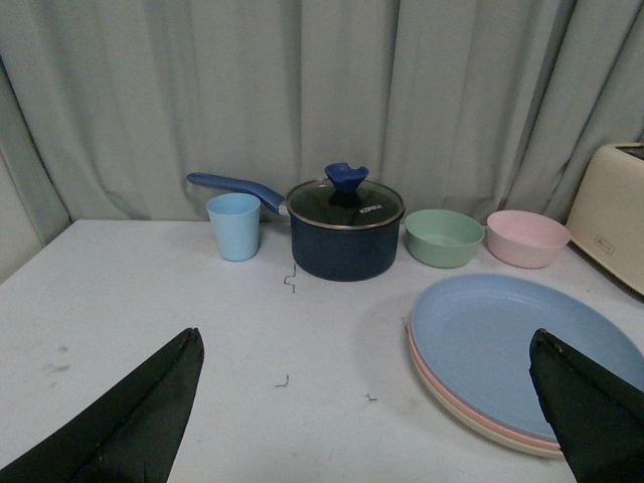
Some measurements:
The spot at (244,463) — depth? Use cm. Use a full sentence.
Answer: Relative to the camera, the spot at (244,463) sits at a depth of 33.3cm.
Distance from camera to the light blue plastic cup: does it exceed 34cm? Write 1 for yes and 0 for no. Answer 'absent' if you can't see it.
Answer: 1
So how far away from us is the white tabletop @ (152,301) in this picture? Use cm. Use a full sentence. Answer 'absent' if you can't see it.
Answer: The camera sees the white tabletop @ (152,301) at a depth of 52.1cm.
